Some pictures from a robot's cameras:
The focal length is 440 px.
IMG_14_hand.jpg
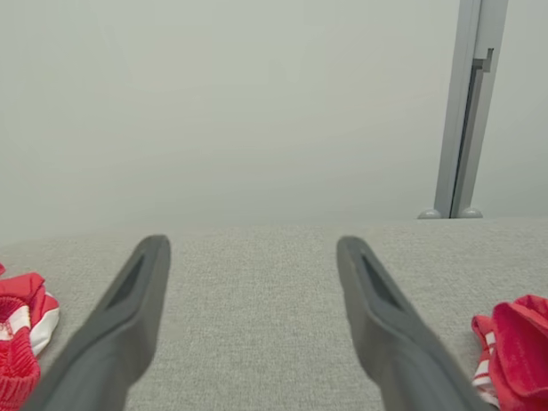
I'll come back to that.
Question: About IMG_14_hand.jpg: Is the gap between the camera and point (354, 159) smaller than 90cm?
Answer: yes

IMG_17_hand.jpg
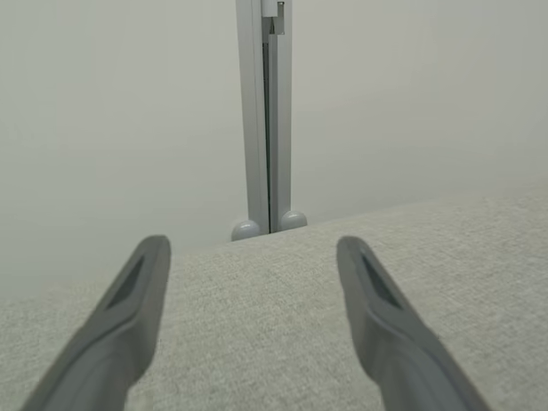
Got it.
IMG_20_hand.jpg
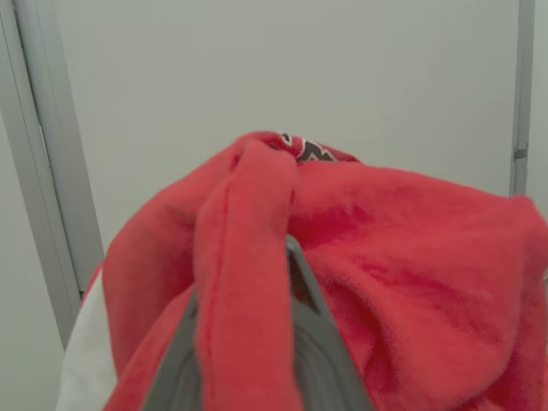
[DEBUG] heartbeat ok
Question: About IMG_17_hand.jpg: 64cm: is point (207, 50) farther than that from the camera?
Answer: no

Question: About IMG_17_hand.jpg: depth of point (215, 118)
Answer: 50.1cm.

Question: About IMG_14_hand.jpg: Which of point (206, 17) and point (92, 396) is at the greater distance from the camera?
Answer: The more distant is point (206, 17).

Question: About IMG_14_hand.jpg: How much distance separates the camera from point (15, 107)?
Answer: Approximately 69.7cm.

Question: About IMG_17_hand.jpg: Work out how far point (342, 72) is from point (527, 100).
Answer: Approximately 33.9cm.

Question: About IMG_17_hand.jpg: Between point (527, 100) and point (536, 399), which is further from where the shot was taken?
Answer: Point (527, 100), I'd say.

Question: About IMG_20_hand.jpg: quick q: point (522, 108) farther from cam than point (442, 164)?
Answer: yes

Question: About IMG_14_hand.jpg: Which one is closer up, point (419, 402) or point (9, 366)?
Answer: Pretty sure it's point (419, 402).

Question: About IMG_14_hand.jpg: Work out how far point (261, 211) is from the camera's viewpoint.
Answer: Its depth is about 75.8cm.

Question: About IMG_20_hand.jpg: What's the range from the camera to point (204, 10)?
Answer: 51.3cm, roughly.

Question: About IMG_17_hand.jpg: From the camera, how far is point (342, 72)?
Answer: That's 54.7cm.

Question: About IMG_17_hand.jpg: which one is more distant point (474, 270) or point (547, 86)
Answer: It would be point (547, 86).

